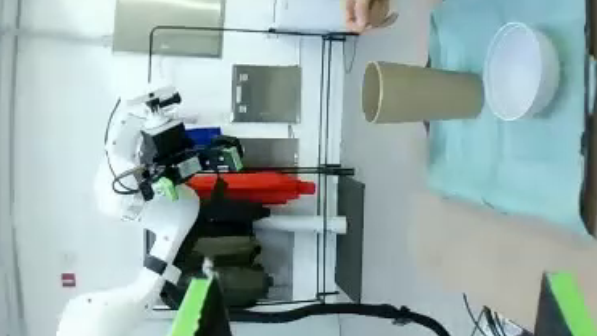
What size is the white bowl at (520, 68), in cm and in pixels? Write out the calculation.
Real size: about 10.9 cm
Opposite edges: (521, 23), (521, 118)
Size in pixels = 118 - 23 = 95 px
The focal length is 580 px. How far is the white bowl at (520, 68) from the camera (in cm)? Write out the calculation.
Distance = focal length * real size / size in pixels = 580 * 10.9 / 95 = 66.5 cm
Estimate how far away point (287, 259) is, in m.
4.628
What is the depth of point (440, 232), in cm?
93.9
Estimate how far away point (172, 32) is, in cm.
432.0
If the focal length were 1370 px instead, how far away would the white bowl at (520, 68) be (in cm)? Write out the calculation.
Distance = focal length * real size / size in pixels = 1370 * 10.9 / 95 = 157.2 cm
